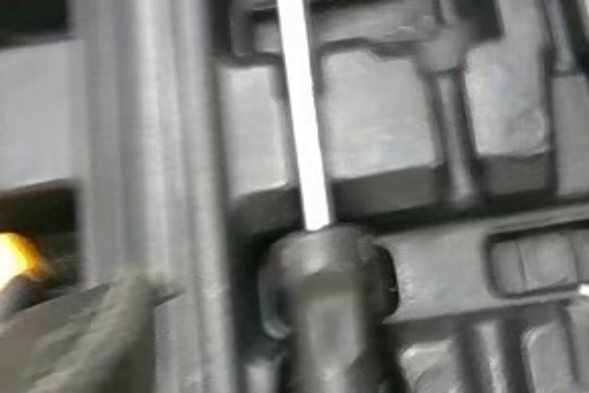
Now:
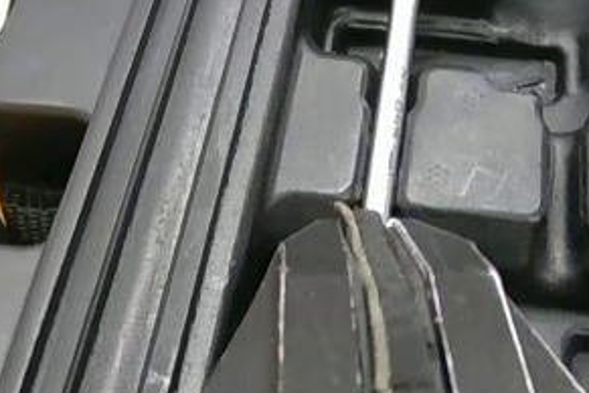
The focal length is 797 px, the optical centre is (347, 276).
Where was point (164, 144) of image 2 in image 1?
[142, 190]
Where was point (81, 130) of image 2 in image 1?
[72, 195]
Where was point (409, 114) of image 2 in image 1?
[319, 100]
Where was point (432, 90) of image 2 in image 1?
[332, 77]
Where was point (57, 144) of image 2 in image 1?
[58, 204]
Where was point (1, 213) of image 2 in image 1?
[38, 271]
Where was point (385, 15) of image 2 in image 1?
out of view
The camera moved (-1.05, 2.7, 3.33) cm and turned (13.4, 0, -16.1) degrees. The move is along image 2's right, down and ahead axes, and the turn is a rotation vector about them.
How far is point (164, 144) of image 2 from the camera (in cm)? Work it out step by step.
In image 1: (142, 190)
Lens distortion: small
Corrected for the turn = (142, 190) rotated by (-13.4, 0, 16.1) degrees = (149, 321)
Shift in y = 321 - 144 = 177 px
Pixels from centre = 321 - 276 = 45 px
Depth = (focal length * move down - pixels from centre * move ahead) / shift = (797 * 2.7 - 45 * 3.33) / 177 = (2151.9 - 149.85) / 177 = 2002.05 / 177 = 11.3 cm
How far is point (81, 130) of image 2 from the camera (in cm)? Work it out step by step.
In image 1: (72, 195)
Lens distortion: small
Corrected for the turn = (72, 195) rotated by (-13.4, 0, 16.1) degrees = (81, 307)
Shift in y = 307 - 130 = 177 px
Pixels from centre = 307 - 276 = 31 px
Depth = (focal length * move down - pixels from centre * move ahead) / shift = (797 * 2.7 - 31 * 3.33) / 177 = (2151.9 - 103.23) / 177 = 2048.67 / 177 = 11.6 cm
